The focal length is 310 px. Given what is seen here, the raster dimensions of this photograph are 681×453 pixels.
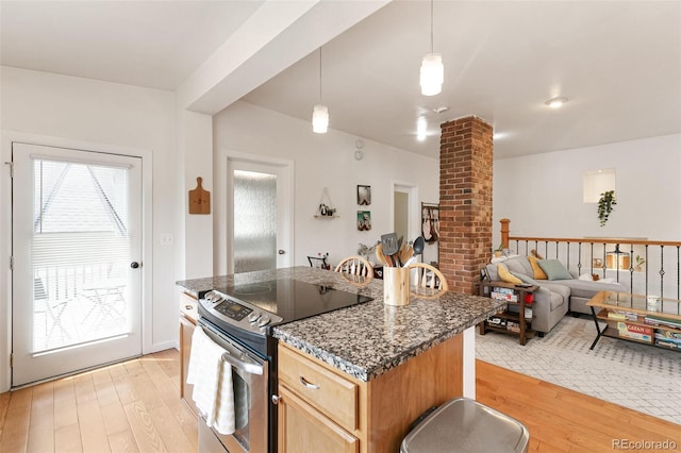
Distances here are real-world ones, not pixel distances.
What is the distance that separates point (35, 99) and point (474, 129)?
4062mm

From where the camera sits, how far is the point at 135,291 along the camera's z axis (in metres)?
2.93

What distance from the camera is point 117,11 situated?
184 centimetres

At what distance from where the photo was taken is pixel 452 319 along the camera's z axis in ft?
3.99

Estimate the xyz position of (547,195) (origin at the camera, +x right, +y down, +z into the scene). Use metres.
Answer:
(3.93, -0.60, 5.89)

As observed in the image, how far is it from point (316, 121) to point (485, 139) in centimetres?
244

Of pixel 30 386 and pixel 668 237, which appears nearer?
pixel 30 386

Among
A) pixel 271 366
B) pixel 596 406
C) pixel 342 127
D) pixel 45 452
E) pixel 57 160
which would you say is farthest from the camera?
pixel 342 127

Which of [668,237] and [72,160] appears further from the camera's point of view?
[668,237]

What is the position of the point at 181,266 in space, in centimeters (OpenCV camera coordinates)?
(-157, 39, 305)

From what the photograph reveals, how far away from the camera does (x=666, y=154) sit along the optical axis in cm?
471

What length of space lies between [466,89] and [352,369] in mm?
2977

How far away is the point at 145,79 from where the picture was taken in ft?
8.97

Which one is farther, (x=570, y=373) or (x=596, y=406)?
(x=570, y=373)

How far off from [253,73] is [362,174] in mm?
2749

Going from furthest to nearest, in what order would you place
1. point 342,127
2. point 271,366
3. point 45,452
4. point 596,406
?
1. point 342,127
2. point 596,406
3. point 45,452
4. point 271,366

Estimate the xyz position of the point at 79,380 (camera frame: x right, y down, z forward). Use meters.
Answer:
(-2.11, 1.24, 2.51)

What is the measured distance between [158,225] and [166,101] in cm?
122

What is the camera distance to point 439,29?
2072 mm

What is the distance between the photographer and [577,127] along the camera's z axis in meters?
4.26

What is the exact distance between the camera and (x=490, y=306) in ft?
4.58

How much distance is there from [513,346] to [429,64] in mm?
2881

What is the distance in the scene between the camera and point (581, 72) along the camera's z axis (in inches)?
106
